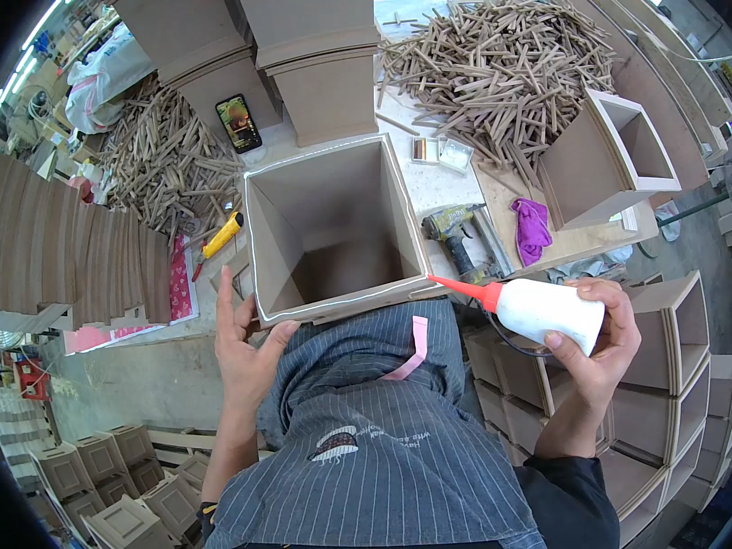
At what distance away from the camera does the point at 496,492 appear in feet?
0.550

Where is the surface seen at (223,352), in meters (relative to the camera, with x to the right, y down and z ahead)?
(-0.156, 0.085, 0.273)

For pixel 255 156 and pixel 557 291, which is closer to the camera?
pixel 557 291

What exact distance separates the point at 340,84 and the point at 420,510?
0.638 m

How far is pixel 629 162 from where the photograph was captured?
296 millimetres

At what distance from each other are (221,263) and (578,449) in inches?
29.68

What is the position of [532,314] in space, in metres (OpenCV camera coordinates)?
(0.141, 0.035, 0.210)

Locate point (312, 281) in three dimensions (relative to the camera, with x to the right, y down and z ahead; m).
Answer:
(-0.111, 0.014, 0.587)

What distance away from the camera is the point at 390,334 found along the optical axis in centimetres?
54.2

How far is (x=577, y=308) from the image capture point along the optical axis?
7.19 inches

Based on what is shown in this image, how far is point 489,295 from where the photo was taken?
247 millimetres

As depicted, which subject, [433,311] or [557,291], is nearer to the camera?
[557,291]

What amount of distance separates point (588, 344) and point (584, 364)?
18mm

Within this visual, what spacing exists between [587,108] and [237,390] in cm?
73.4

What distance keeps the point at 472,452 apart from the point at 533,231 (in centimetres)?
50.6

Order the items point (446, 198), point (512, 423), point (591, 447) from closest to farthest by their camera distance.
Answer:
point (591, 447) < point (446, 198) < point (512, 423)

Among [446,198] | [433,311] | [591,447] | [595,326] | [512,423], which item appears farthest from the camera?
[512,423]

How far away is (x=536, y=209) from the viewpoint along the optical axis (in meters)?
0.564

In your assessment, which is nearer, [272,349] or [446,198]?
[272,349]

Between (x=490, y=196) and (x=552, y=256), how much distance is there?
0.212 metres

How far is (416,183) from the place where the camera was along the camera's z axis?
0.621 meters

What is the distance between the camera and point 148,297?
1.640 feet

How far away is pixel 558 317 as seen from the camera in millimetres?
192
